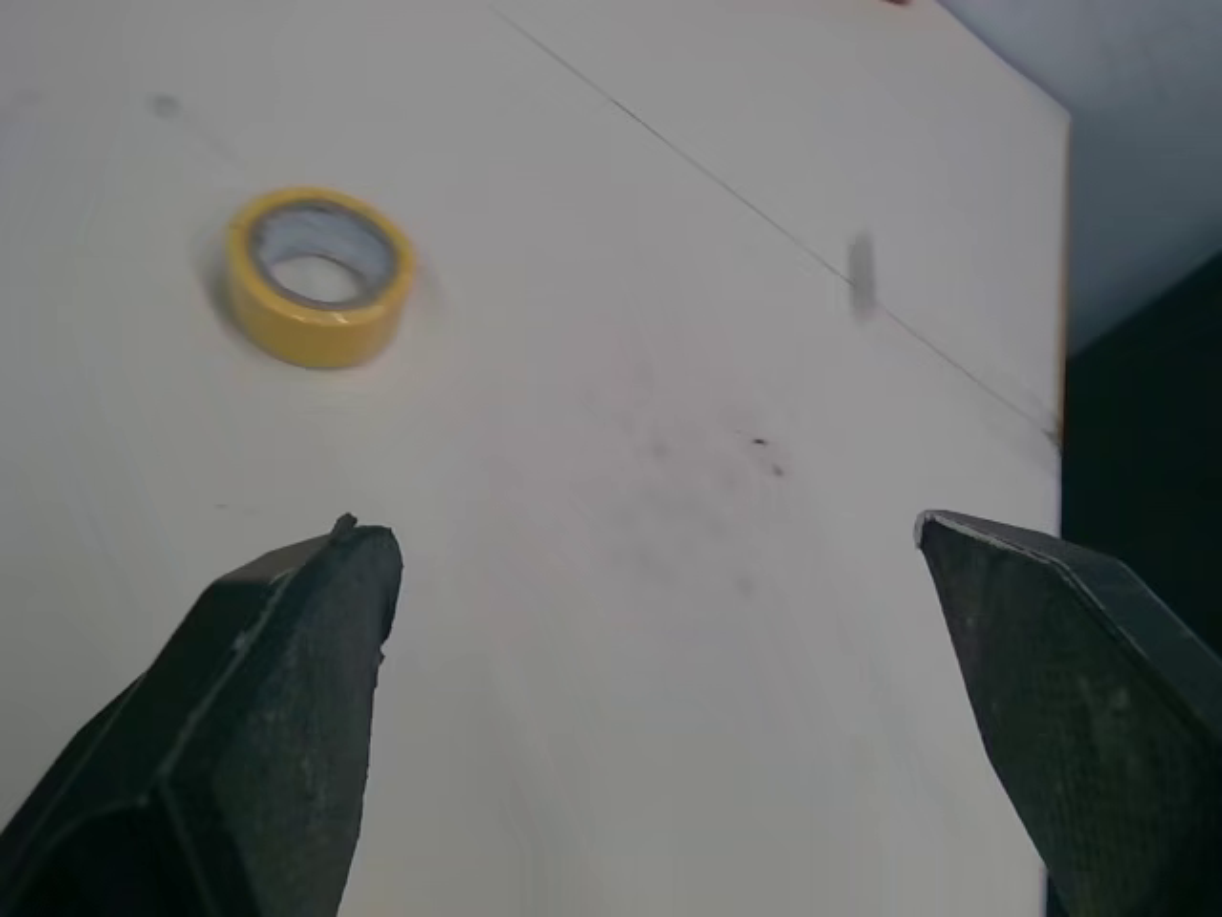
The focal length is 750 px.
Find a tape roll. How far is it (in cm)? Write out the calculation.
Location: (291, 224)
Endpoints: (230, 277), (411, 277)
Size in pixels = 411 - 230 = 181 px
Real size ≈ 4.3 cm
Depth = focal length * real size / size in pixels = 750 * 4.3 / 181 = 17.8 cm
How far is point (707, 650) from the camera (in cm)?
20.6
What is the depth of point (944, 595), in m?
0.095
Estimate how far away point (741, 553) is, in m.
0.229
